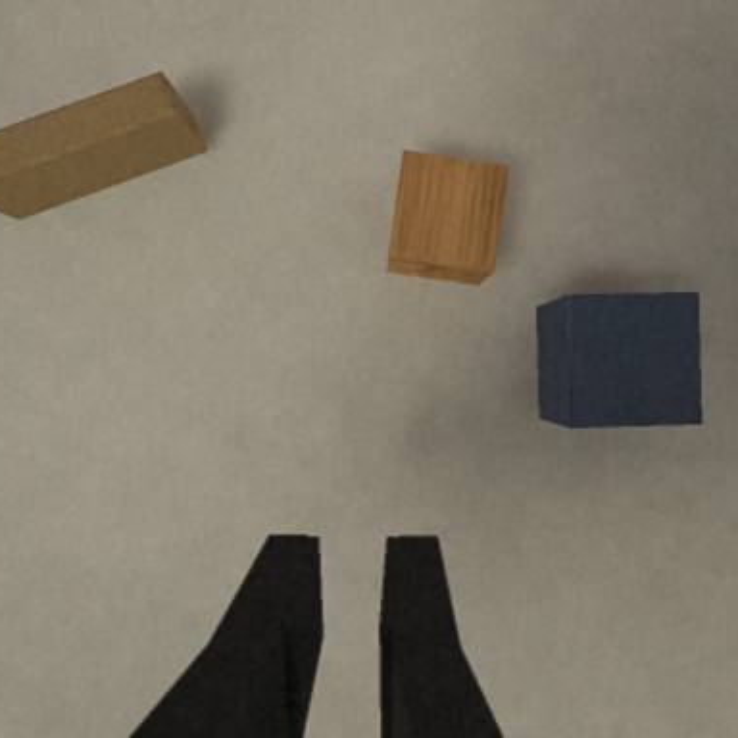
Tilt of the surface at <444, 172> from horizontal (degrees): 0
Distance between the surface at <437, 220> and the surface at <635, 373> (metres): 0.057
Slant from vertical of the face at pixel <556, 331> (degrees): 0
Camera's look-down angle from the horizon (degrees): 89
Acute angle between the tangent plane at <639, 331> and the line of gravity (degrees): 90
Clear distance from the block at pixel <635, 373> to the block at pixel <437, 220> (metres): 0.017
